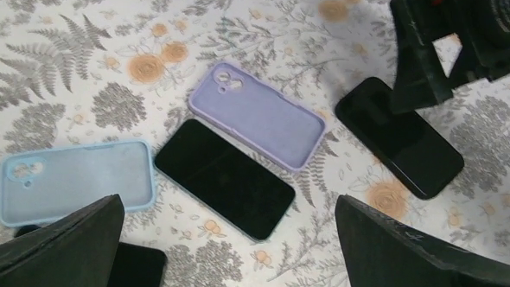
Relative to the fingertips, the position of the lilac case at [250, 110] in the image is higher.
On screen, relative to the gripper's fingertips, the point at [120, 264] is lower.
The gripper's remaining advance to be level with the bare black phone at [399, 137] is 209 mm.
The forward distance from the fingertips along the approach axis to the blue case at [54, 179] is 145 mm.
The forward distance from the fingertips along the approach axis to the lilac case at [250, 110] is 236 mm.
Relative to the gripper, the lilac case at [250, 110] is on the right.
